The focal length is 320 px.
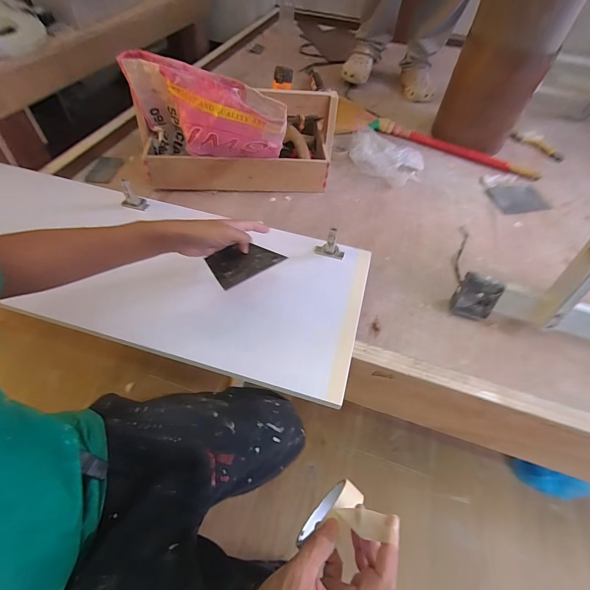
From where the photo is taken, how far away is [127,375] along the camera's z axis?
37.20 inches

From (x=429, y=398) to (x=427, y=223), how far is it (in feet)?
1.501

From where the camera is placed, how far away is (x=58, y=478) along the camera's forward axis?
15.25 inches

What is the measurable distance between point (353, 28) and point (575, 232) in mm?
1280

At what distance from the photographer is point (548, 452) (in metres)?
0.589

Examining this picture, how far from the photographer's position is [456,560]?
28.54 inches

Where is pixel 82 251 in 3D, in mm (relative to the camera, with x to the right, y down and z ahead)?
(-284, -58, 431)

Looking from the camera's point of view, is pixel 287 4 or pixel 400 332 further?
pixel 287 4

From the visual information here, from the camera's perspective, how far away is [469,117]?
1.011 meters

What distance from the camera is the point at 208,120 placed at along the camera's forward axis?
675 millimetres

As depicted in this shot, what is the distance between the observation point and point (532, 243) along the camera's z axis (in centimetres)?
81.9

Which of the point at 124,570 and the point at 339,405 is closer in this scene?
the point at 124,570

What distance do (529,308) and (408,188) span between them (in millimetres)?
457

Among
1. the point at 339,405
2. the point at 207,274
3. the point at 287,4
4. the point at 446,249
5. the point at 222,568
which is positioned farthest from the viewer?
the point at 287,4

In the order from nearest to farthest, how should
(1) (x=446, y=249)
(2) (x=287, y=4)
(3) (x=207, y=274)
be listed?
(3) (x=207, y=274)
(1) (x=446, y=249)
(2) (x=287, y=4)

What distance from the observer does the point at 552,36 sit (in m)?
0.771

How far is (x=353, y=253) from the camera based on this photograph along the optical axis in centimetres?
68.0

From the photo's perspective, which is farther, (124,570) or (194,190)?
(194,190)

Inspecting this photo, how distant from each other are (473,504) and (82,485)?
830 millimetres

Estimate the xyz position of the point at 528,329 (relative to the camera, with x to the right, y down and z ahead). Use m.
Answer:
(0.477, 0.071, 0.659)

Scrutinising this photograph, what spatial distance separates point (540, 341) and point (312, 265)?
48.2 centimetres

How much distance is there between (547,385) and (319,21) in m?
1.647

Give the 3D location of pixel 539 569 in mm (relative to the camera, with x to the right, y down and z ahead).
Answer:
(540, 607, 712)
